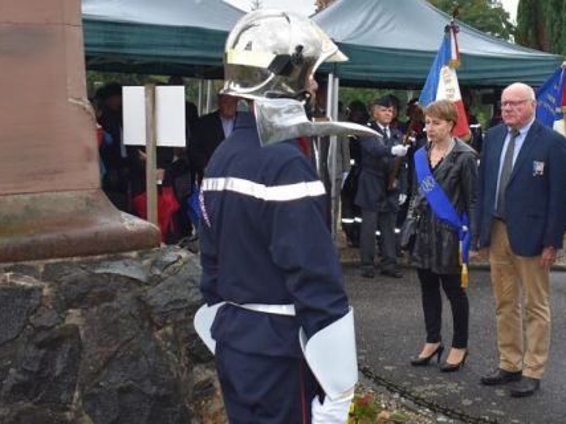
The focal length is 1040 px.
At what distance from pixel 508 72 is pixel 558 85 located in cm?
103

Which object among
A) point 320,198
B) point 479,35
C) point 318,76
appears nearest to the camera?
point 320,198

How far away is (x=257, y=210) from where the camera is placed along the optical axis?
116 inches

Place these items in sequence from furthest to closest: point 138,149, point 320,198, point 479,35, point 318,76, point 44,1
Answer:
point 479,35, point 318,76, point 138,149, point 44,1, point 320,198

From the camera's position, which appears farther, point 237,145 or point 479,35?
point 479,35

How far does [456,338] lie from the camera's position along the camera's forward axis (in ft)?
22.3

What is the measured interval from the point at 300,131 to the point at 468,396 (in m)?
3.62

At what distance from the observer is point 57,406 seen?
4.32 metres

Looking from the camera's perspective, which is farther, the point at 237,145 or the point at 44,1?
the point at 44,1

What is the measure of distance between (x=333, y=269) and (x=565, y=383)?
418 centimetres

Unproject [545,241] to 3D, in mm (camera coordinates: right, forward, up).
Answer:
(1509, 6002, -171)

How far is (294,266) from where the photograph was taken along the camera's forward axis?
2.83m

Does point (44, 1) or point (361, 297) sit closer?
point (44, 1)

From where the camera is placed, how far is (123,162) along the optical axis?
31.6 ft

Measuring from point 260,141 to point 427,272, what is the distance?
3.91 metres

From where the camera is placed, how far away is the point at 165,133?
19.9 ft

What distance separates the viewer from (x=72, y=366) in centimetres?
433

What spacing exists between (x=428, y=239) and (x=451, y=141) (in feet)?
2.21

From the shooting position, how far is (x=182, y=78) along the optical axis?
45.7 feet

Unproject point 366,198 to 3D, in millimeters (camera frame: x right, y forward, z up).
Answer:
(868, 10828, 145)

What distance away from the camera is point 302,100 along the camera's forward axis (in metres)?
3.12

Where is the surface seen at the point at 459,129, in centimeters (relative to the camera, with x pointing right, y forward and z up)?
(144, 853, 68)

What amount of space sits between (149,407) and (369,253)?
6460mm
